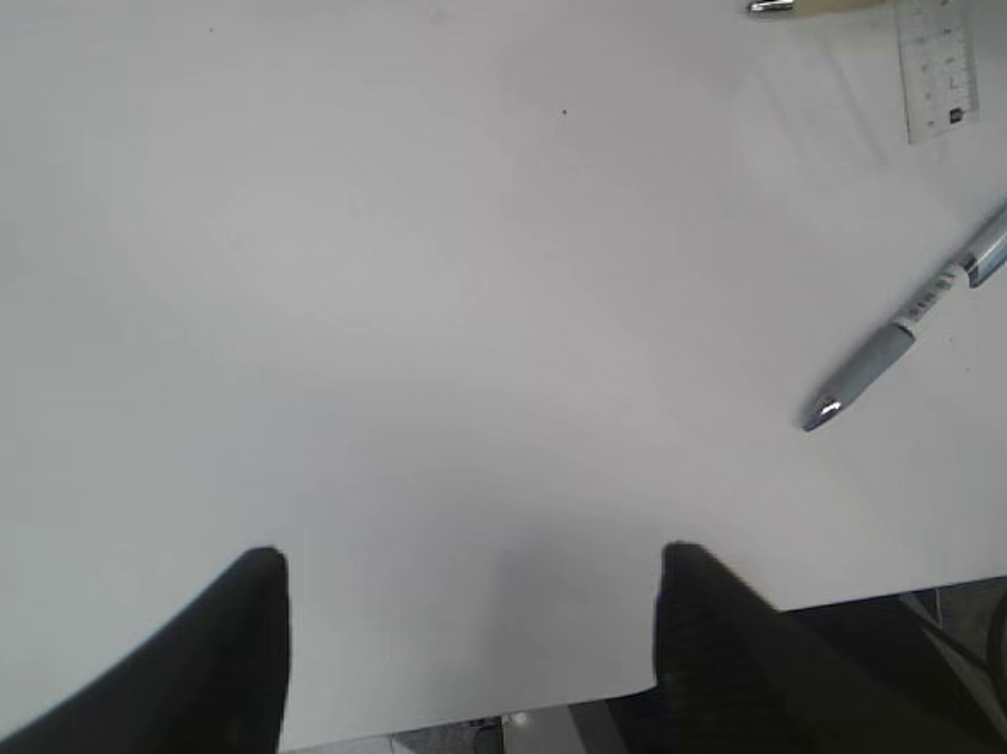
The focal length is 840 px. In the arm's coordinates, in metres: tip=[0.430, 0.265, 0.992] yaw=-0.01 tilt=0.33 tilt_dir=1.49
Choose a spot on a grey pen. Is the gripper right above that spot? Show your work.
Grey pen: at (975, 265)
Spot straight below the gripper: (450, 442)
Error right in the image: about 0.211 m
Error up in the image: about 0.074 m
Image right, in the arm's axes = (cos(yaw), sin(yaw)) = (cos(-0.01), sin(-0.01)) = (1.000, -0.010)
Image up, in the arm's axes = (-sin(yaw), cos(yaw)) = (0.010, 1.000)
Move = error right * image right + error up * image up = 0.211 * (1.000, -0.010) + 0.074 * (0.010, 1.000) = (0.212, 0.072) m
New position = tip + move = (0.430, 0.265) + (0.212, 0.072) = (0.642, 0.337) m
Distance to move = sqrt(0.212^2 + 0.072^2) = 0.224 m
Lined up (within 0.02 m)? 0.224 >= 0.02, so no
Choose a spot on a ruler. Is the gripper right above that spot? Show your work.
Ruler: at (947, 42)
Spot straight below the gripper: (450, 442)
Error right in the image: about 0.201 m
Error up in the image: about 0.166 m
Image right, in the arm's axes = (cos(yaw), sin(yaw)) = (cos(-0.01), sin(-0.01)) = (1.000, -0.010)
Image up, in the arm's axes = (-sin(yaw), cos(yaw)) = (0.010, 1.000)
Move = error right * image right + error up * image up = 0.201 * (1.000, -0.010) + 0.166 * (0.010, 1.000) = (0.203, 0.164) m
New position = tip + move = (0.430, 0.265) + (0.203, 0.164) = (0.633, 0.429) m
Distance to move = sqrt(0.203^2 + 0.164^2) = 0.261 m
Lined up (within 0.02 m)? 0.261 >= 0.02, so no
